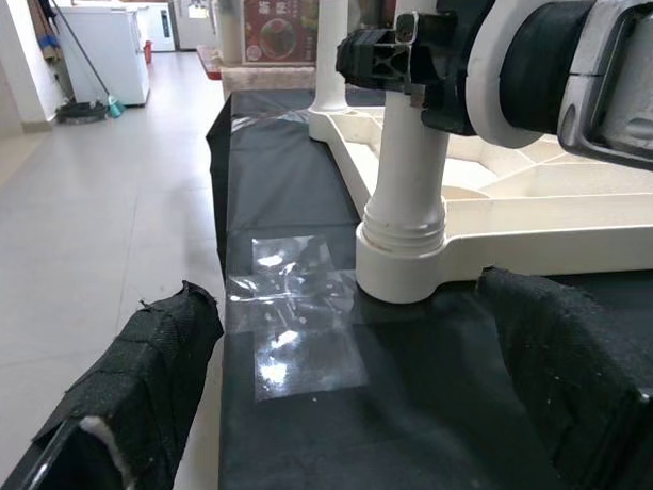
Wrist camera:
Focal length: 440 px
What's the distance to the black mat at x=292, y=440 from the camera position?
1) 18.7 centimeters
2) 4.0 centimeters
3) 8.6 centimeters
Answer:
1
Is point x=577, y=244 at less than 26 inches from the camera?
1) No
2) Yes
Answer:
2
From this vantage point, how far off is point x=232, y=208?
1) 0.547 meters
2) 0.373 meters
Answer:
2
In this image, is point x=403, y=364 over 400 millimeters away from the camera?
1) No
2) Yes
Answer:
1
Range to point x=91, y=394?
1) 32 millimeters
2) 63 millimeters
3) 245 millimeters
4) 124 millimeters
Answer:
2
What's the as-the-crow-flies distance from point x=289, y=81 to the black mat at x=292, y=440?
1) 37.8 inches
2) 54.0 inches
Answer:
1
